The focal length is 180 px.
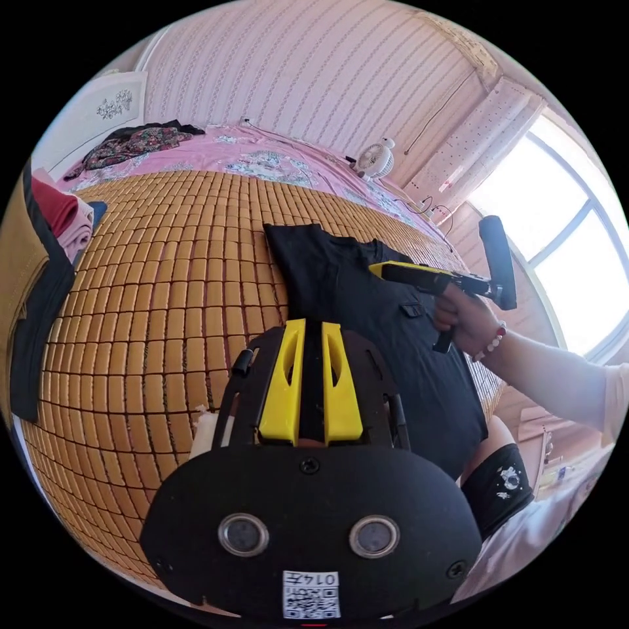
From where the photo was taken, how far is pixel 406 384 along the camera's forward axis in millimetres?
300

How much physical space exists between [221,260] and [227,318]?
104 millimetres

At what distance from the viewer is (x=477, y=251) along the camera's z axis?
52.58 inches

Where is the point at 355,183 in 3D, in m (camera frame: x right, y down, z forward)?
(0.204, -0.739, 0.815)

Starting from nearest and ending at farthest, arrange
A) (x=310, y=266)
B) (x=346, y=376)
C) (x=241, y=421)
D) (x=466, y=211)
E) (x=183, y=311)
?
(x=241, y=421) < (x=346, y=376) < (x=183, y=311) < (x=310, y=266) < (x=466, y=211)

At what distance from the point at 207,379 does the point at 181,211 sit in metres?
0.336

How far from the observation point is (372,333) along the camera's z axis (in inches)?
12.74

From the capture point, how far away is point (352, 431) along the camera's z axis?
6.1 cm

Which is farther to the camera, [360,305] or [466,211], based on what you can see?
[466,211]

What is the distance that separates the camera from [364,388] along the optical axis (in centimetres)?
7.7

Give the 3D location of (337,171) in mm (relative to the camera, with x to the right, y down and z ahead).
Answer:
(112, -824, 815)

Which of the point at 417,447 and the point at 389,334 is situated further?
the point at 389,334

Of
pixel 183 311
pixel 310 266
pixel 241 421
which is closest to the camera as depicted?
pixel 241 421

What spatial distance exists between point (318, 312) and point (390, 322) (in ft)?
0.540

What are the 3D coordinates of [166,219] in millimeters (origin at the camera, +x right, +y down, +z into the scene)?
(-288, -195, 249)

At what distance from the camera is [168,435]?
13.3cm

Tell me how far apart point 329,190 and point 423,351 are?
634mm

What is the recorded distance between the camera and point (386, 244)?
553mm

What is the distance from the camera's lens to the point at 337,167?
2.836ft

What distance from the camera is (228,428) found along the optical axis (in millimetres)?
60

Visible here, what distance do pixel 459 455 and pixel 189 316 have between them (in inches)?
22.66

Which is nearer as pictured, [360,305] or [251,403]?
[251,403]

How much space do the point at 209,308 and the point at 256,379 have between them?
0.189 meters
